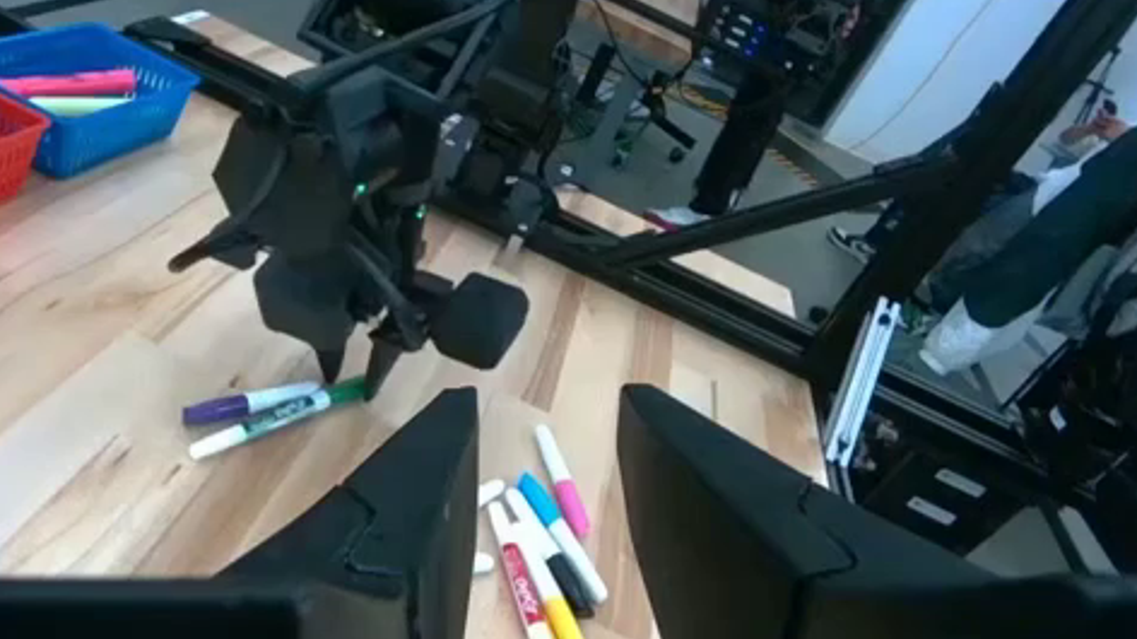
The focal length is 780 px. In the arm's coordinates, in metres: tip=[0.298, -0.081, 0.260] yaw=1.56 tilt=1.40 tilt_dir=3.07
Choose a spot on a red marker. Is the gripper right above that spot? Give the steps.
Red marker: at (523, 594)
Going straight down, the gripper lands: below the picture
Offset right in the picture ≈ 0.105 m
Offset up in the picture ≈ 0.192 m
Picture right, in the arm's axes = (cos(yaw), sin(yaw)) = (cos(1.56), sin(1.56)) = (0.011, 1.000)
Picture up, in the arm's axes = (-sin(yaw), cos(yaw)) = (-1.000, 0.011)
Move = offset right × picture right + offset up × picture up = 0.105 × (0.011, 1.000) + 0.192 × (-1.000, 0.011) = (-0.191, 0.107) m
New position = tip + move = (0.298, -0.081) + (-0.191, 0.107) = (0.107, 0.026) m
Distance to move = √((-0.191)² + 0.107²) = 0.219 m
Lined up (within 0.02 m)? 0.219 ≥ 0.02, so no
